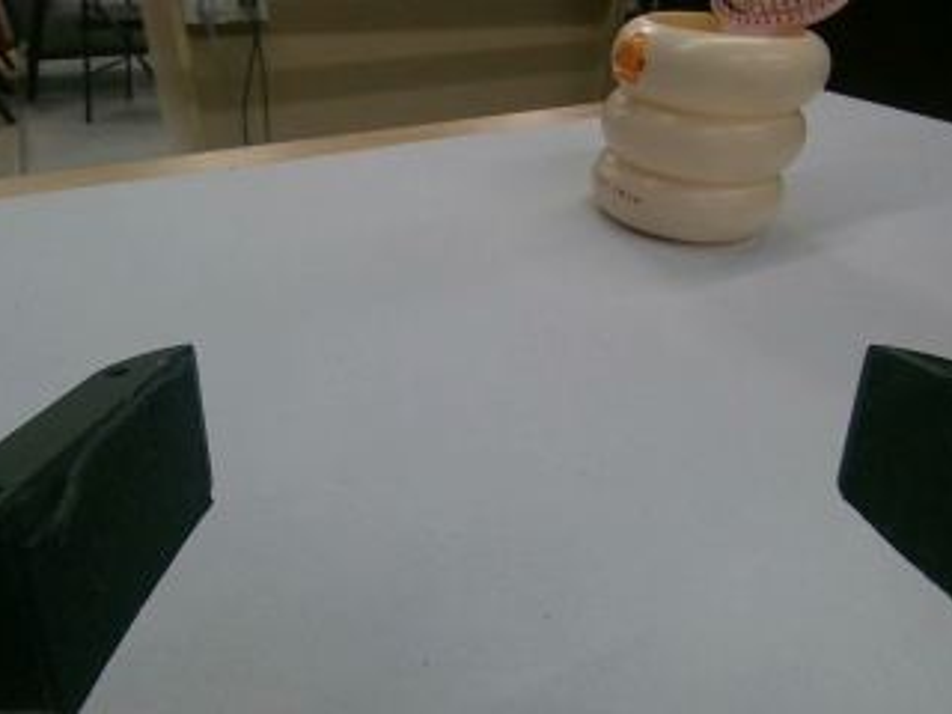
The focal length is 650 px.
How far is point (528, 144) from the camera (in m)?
0.469
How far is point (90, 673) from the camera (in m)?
0.066
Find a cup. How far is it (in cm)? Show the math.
Position in the image: (709, 126)
Endpoints: (601, 112), (801, 142)
Size in pixels = sqrt((801 - 601)^2 + (142 - 112)^2) = 202 px
Actual size: about 9.8 cm
Distance from the camera = focal length * actual size / size in pixels = 650 * 9.8 / 202 = 31.5 cm
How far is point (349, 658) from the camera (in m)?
0.144
